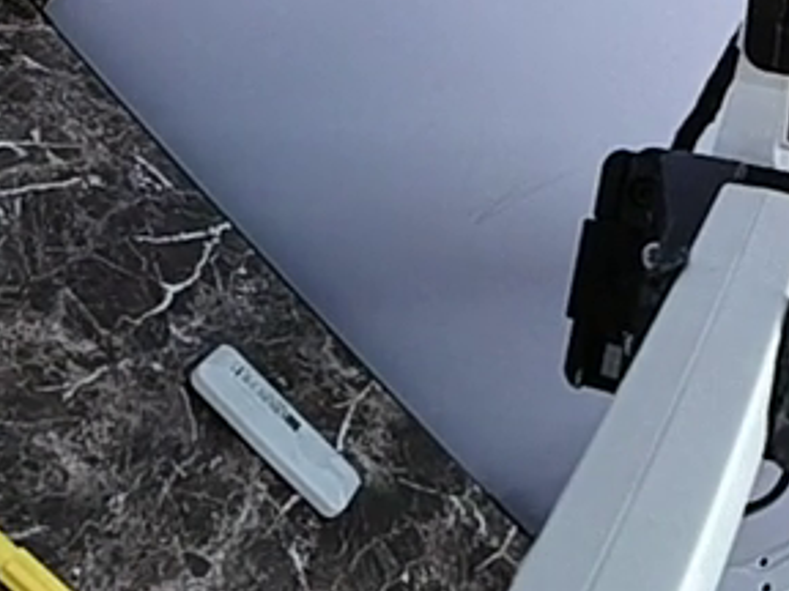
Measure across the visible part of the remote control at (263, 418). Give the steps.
Actual span ≈ 13.0 cm
Edge pixels: (206, 361), (348, 502)
Apparent span = √((348 − 206)² + (502 − 361)²) = 200 px
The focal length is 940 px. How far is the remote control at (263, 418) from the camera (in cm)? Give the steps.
Distance from the camera = focal length × actual span / apparent span = 940 × 13.0 / 200 = 61.1 cm
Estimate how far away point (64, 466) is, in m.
0.47
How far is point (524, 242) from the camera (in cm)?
76.4
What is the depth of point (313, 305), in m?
0.83
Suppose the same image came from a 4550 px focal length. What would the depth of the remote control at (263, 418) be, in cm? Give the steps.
Distance from the camera = focal length × actual span / apparent span = 4550 × 13.0 / 200 = 295.8 cm
